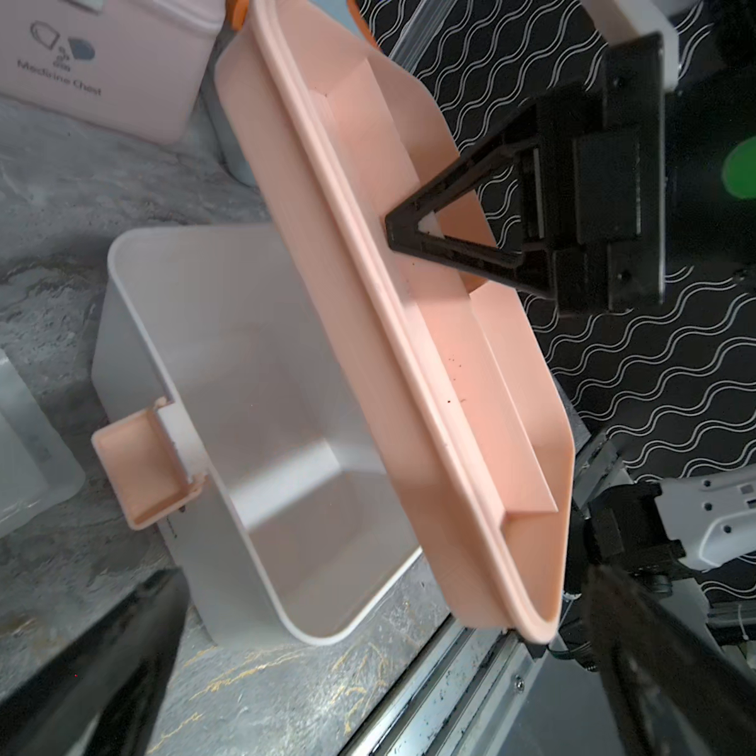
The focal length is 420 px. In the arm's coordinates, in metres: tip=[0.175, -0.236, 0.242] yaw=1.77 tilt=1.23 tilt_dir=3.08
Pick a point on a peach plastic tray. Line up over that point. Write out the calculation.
Peach plastic tray: at (427, 313)
Going straight down, the gripper lands at: (152, 671)
Gap right in the picture ≈ 0.048 m
Gap up in the picture ≈ 0.137 m
Picture right, in the arm's axes = (cos(yaw), sin(yaw)) = (cos(1.77), sin(1.77)) = (-0.198, 0.980)
Picture up, in the arm's axes = (-sin(yaw), cos(yaw)) = (-0.980, -0.198)
Move = gap right × picture right + gap up × picture up = 0.048 × (-0.198, 0.980) + 0.137 × (-0.980, -0.198) = (-0.144, 0.020) m
Goal = tip + move = (0.175, -0.236) + (-0.144, 0.020) = (0.031, -0.216) m
Length of the move = √((-0.144)² + 0.020²) = 0.145 m
Lined up to begin with (within 0.02 m)? 0.145 ≥ 0.02, so no
